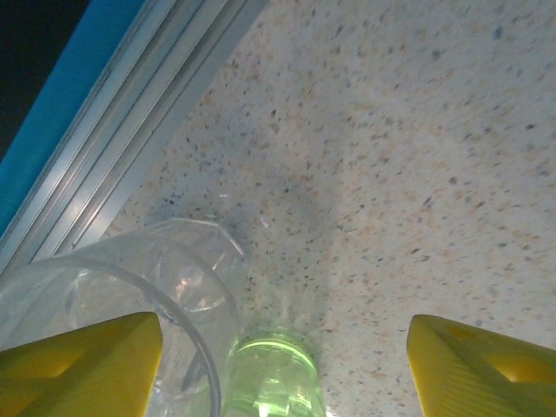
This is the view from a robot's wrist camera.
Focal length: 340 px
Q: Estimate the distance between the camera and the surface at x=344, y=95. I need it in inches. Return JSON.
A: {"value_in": 6.4}
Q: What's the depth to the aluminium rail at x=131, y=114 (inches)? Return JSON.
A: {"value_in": 7.2}
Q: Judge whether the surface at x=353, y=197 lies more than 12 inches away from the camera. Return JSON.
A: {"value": false}
